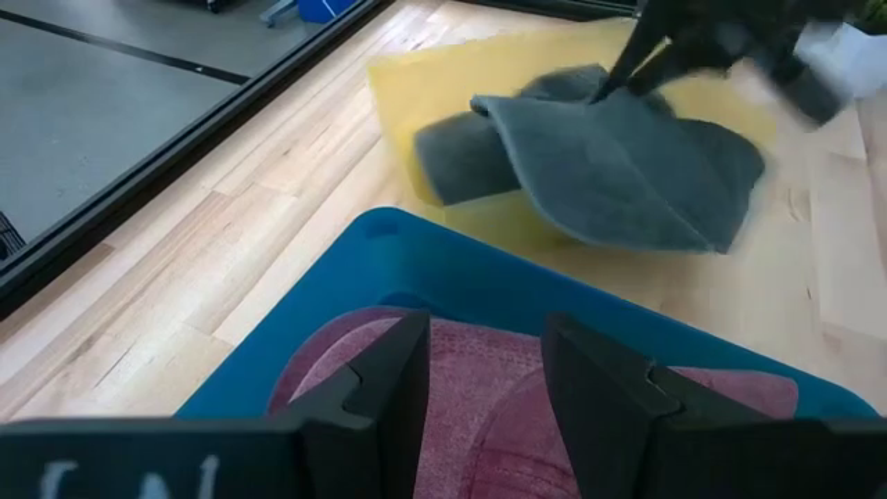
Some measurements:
Pushing the blue bin at pixel [430, 272] to the yellow bin at pixel [426, 82] moves it, in depth from the camera, farther
The yellow bin at pixel [426, 82] is the target; the vertical direction the blue bin at pixel [430, 272] needs to travel in the image is up.
Best lateral move for the gripper to line up with the blue bin at pixel [430, 272]: left.
For the yellow bin at pixel [426, 82] to line up with the gripper, a person would need to move it in this view to the right.
